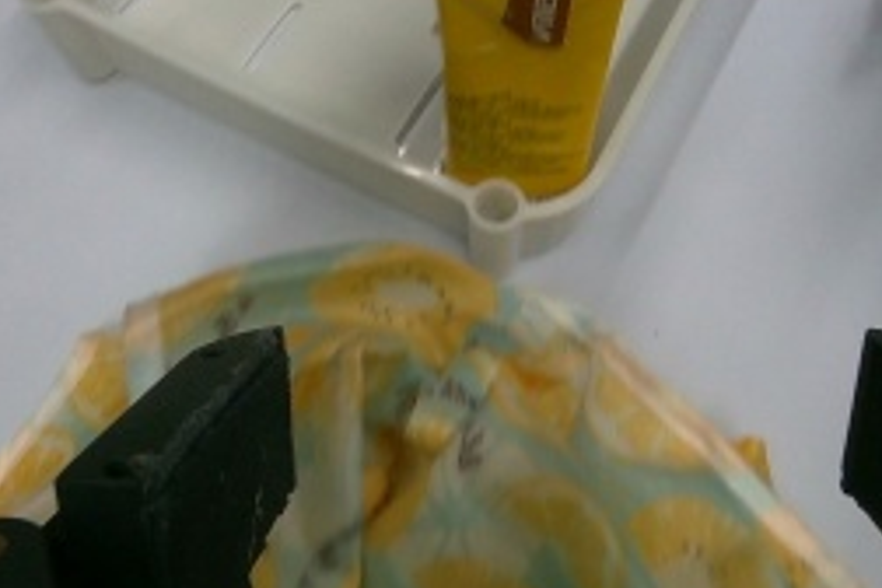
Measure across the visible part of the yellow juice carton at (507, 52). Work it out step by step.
True size ~ 3.9 cm
Edge pixels: (446, 52), (610, 52)
Size in the image = 610 - 446 = 164 px
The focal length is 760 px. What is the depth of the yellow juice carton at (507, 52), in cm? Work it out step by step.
Distance from the camera = focal length * true size / size in the image = 760 * 3.9 / 164 = 18.1 cm
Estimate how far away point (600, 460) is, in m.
0.18
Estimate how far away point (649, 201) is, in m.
0.26
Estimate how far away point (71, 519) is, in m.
0.06
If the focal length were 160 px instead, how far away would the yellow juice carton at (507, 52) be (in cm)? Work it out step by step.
Distance from the camera = focal length * true size / size in the image = 160 * 3.9 / 164 = 3.8 cm
